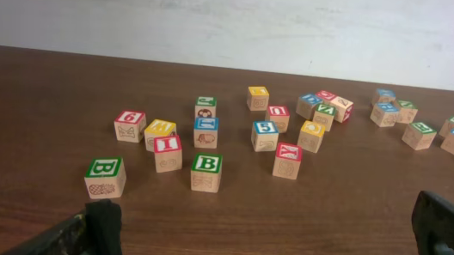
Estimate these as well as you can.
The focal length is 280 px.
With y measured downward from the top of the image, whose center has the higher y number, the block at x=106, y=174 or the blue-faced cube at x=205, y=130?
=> the block
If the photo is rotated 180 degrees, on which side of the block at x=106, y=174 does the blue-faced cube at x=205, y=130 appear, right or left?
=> left
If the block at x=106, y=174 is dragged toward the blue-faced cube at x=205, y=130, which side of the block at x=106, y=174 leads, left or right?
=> right
